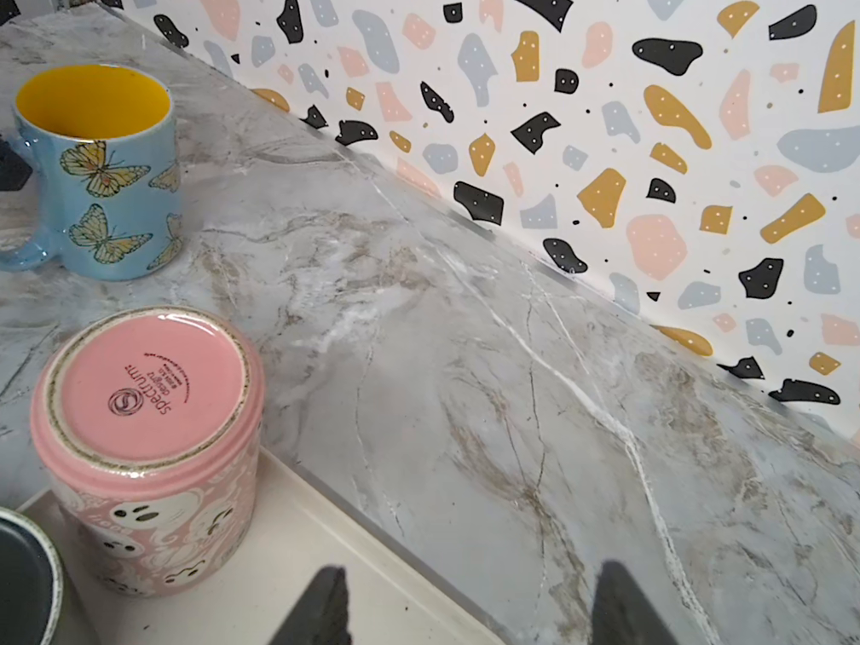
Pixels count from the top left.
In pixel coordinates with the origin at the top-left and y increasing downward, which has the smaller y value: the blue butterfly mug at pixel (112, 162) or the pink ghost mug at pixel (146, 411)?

the blue butterfly mug

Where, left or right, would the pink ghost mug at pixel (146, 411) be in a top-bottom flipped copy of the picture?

left

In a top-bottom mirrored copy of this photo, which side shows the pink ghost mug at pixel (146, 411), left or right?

left

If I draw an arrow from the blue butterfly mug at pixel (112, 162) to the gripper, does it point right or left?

right

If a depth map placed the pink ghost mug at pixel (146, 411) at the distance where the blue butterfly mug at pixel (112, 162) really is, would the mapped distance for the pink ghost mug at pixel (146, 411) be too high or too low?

too high

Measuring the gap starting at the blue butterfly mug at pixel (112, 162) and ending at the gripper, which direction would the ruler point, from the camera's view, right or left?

right

